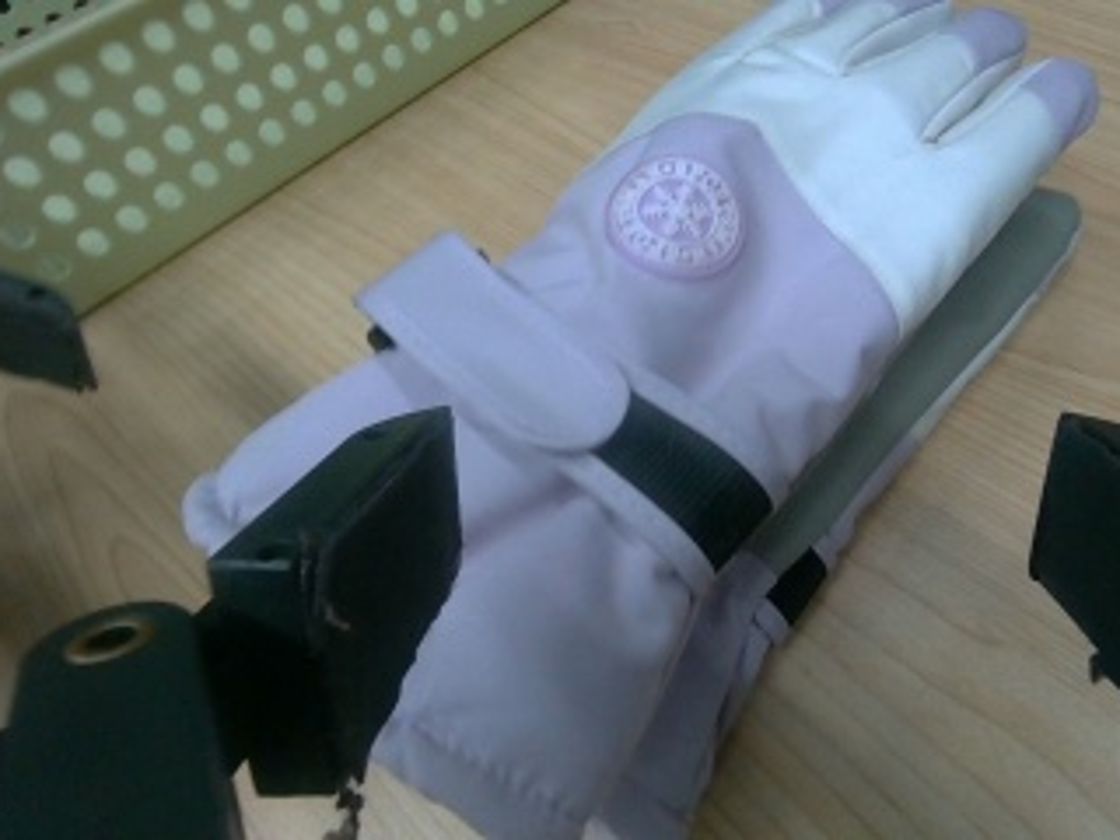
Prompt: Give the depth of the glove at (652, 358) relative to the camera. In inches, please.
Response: The camera is 5.8 inches from the glove at (652, 358).

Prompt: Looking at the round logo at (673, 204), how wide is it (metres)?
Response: It measures about 0.028 metres.

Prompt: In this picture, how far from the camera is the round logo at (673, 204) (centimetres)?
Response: About 16.0 centimetres from the camera.

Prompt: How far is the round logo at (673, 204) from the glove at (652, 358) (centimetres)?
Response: ~3.5 centimetres

